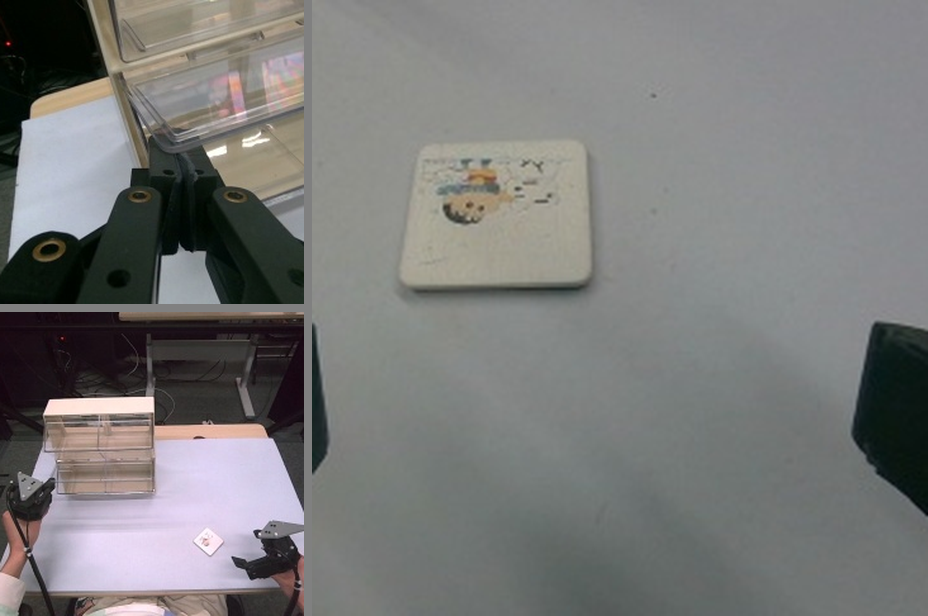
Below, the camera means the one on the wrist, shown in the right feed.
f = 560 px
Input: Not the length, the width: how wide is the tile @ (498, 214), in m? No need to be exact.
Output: 0.06 m
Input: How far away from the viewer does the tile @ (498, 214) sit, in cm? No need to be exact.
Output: 18 cm
